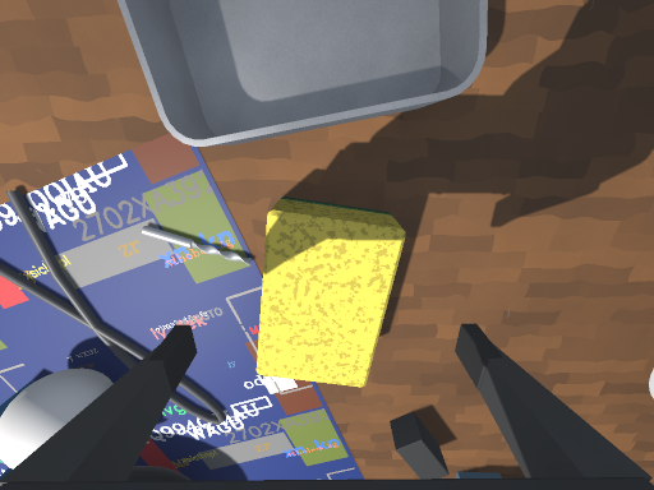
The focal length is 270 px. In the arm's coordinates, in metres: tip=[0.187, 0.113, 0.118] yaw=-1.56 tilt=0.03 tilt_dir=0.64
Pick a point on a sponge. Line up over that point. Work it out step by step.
Sponge: at (325, 290)
Where the gripper would land: (327, 291)
Offset right in the image ≈ -0.001 m
Offset up in the image ≈ 0.000 m
Image right, in the arm's axes = (cos(yaw), sin(yaw)) = (cos(-1.56), sin(-1.56)) = (0.011, -1.000)
Image up, in the arm's axes = (-sin(yaw), cos(yaw)) = (1.000, 0.011)
Move = offset right × image right + offset up × image up = -0.001 × (0.011, -1.000) + 0.000 × (1.000, 0.011) = (0.000, 0.001) m
Target = tip + move = (0.187, 0.113) + (0.000, 0.001) = (0.187, 0.114) m
Length of the move = √(0.000² + 0.001²) = 0.001 m
Lined up to begin with (within 0.02 m)? 0.001 < 0.02, so yes
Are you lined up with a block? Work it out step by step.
Block: at (418, 447)
Where the gripper would land: (327, 291)
Offset right in the image ≈ 0.067 m
Offset up in the image ≈ -0.139 m
Image right, in the arm's axes = (cos(yaw), sin(yaw)) = (cos(-1.56), sin(-1.56)) = (0.011, -1.000)
Image up, in the arm's axes = (-sin(yaw), cos(yaw)) = (1.000, 0.011)
Move = offset right × image right + offset up × image up = 0.067 × (0.011, -1.000) + (-0.139) × (1.000, 0.011) = (-0.138, -0.069) m
Target = tip + move = (0.187, 0.113) + (-0.138, -0.069) = (0.049, 0.044) m
Length of the move = √((-0.138)² + (-0.069)²) = 0.154 m
Lined up (within 0.02 m)? 0.154 ≥ 0.02, so no
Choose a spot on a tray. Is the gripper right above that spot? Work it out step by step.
Tray: at (299, 61)
Where the gripper would land: (327, 291)
Offset right in the image ≈ -0.014 m
Offset up in the image ≈ 0.107 m
Image right, in the arm's axes = (cos(yaw), sin(yaw)) = (cos(-1.56), sin(-1.56)) = (0.011, -1.000)
Image up, in the arm's axes = (-sin(yaw), cos(yaw)) = (1.000, 0.011)
Move = offset right × image right + offset up × image up = -0.014 × (0.011, -1.000) + 0.107 × (1.000, 0.011) = (0.107, 0.015) m
Target = tip + move = (0.187, 0.113) + (0.107, 0.015) = (0.294, 0.128) m
Length of the move = √(0.107² + 0.015²) = 0.108 m
Lined up (within 0.02 m)? 0.108 ≥ 0.02, so no
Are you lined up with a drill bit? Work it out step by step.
Drill bit: at (192, 244)
Where the gripper would land: (327, 291)
Offset right in the image ≈ -0.082 m
Offset up in the image ≈ 0.013 m
Image right, in the arm's axes = (cos(yaw), sin(yaw)) = (cos(-1.56), sin(-1.56)) = (0.011, -1.000)
Image up, in the arm's axes = (-sin(yaw), cos(yaw)) = (1.000, 0.011)
Move = offset right × image right + offset up × image up = -0.082 × (0.011, -1.000) + 0.013 × (1.000, 0.011) = (0.012, 0.082) m
Target = tip + move = (0.187, 0.113) + (0.012, 0.082) = (0.199, 0.195) m
Length of the move = √(0.012² + 0.082²) = 0.083 m
Lined up (within 0.02 m)? 0.083 ≥ 0.02, so no
